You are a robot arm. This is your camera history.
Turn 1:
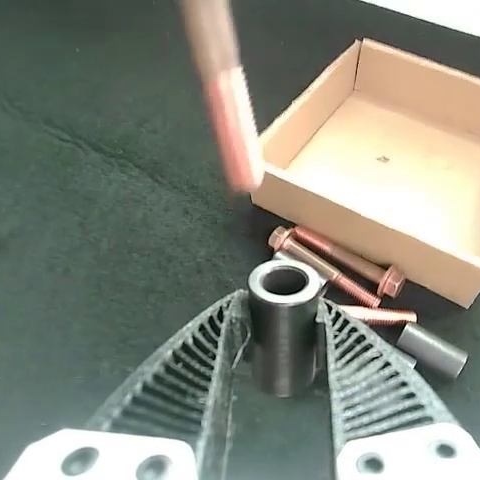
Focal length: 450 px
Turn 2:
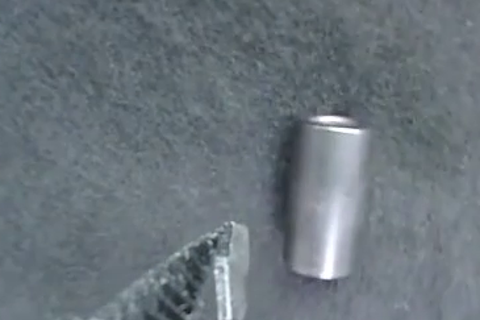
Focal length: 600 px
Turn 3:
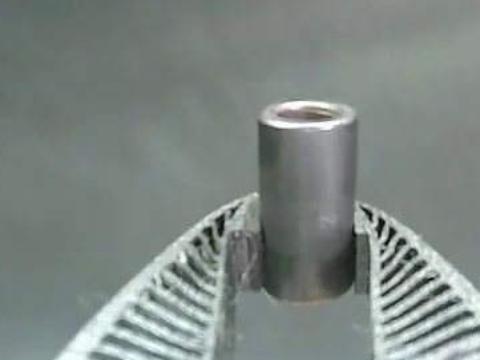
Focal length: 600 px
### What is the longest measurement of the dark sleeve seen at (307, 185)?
41 millimetres

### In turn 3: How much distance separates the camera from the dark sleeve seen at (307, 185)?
117 millimetres

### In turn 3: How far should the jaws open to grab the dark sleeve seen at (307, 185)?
19 millimetres

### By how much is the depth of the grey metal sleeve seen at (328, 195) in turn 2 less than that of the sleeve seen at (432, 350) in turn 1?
79 millimetres

